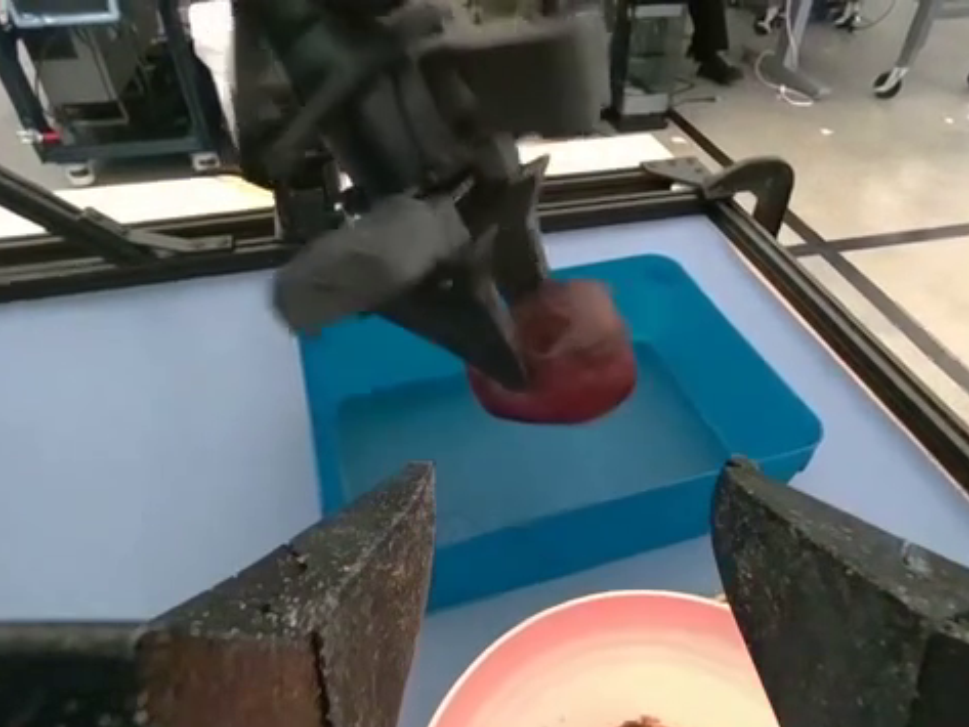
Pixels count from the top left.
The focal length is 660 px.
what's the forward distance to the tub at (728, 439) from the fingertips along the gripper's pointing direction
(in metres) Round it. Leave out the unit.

0.27

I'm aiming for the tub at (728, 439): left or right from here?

right

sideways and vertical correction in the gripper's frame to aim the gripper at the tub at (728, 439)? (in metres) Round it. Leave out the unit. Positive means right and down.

[0.13, 0.12]

